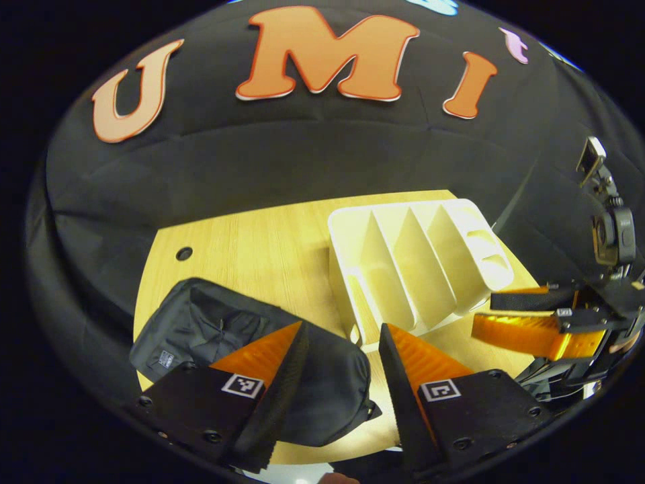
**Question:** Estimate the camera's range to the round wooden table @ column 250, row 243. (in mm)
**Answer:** 571 mm

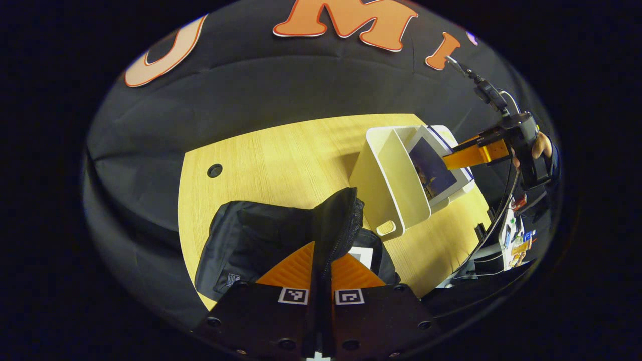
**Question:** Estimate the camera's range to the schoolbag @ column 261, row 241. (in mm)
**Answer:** 313 mm

